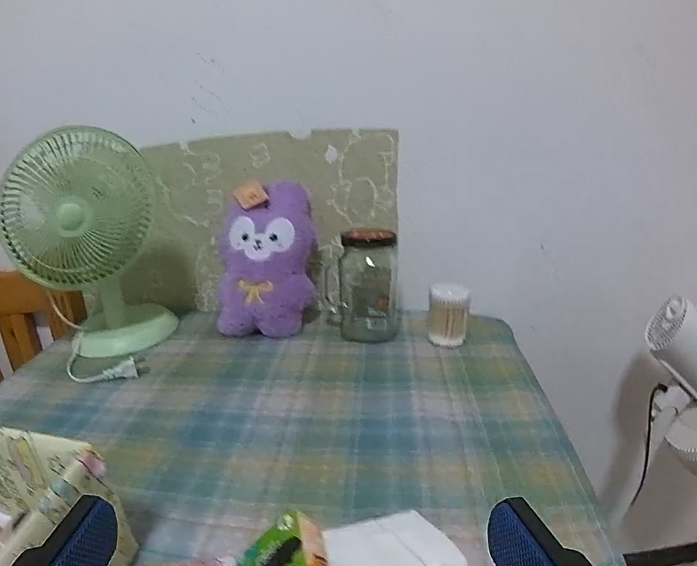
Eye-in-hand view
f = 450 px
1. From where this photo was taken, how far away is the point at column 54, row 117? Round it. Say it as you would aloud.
Twenty-five inches
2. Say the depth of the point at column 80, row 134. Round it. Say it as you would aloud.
Eighteen inches
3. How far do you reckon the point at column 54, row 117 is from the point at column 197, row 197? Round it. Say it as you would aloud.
Twelve inches
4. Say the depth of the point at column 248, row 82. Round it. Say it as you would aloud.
Twenty-four inches
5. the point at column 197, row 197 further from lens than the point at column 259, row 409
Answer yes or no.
Yes
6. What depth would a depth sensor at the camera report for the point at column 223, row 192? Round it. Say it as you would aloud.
Twenty-six inches
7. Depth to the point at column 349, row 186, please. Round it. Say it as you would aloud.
Twenty-six inches
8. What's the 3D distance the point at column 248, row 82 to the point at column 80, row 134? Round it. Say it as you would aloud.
Ten inches
